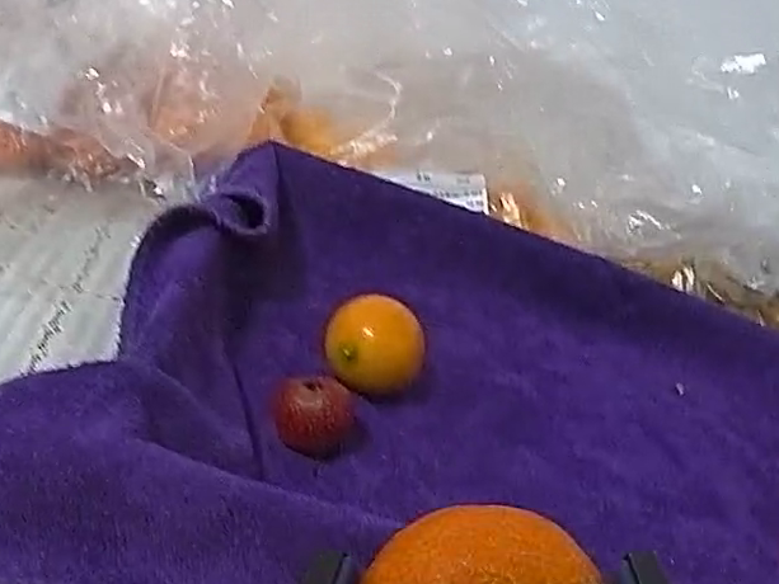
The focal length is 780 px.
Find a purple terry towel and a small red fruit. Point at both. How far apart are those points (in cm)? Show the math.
Purple terry towel: at (585, 394), depth: about 32.7 cm
Small red fruit: at (309, 411), depth: about 22.0 cm
Offset in the image plane: about 9.2 cm
Depth offset = 32.7 - 22.0 = 10.7 cm
Total distance = sqrt(offset in the image plane^2 + depth offset^2) = sqrt(9.2^2 + 10.7^2) = 14.1 cm
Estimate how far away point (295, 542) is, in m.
0.167
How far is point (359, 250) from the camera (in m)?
0.332
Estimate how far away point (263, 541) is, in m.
0.165
